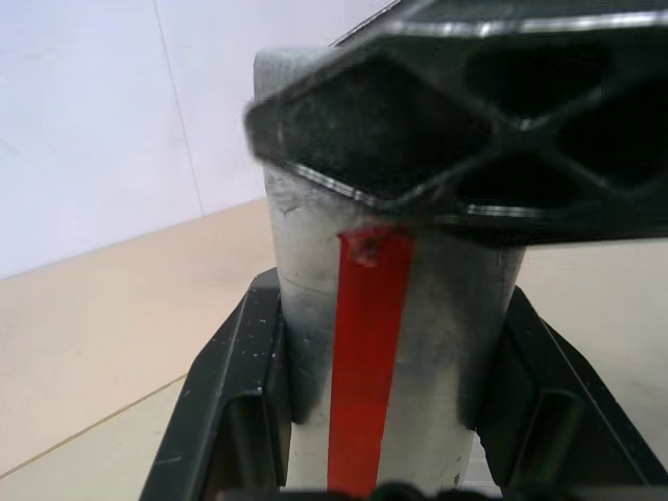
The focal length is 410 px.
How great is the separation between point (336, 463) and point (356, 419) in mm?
13

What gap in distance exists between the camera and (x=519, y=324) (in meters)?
0.072

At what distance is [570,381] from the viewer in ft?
0.202

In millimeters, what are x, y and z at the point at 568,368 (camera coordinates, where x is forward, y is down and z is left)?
(63, 19, -36)

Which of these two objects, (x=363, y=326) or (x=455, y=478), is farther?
(x=455, y=478)

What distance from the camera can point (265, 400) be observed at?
5.9 centimetres

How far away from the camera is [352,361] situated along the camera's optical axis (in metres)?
0.063

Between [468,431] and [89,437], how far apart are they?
0.280 meters

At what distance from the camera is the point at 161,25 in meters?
0.613

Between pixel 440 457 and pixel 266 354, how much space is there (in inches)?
1.60

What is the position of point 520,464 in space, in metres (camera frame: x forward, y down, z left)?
(0.067, 0.036, -0.030)

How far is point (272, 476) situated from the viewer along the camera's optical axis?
0.068 meters

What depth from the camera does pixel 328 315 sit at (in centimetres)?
6.4

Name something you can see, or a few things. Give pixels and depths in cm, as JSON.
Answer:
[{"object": "jar", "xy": [391, 346], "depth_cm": 6.1}]

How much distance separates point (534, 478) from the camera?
66 mm

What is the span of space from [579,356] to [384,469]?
40 mm

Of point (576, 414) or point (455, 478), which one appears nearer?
point (576, 414)
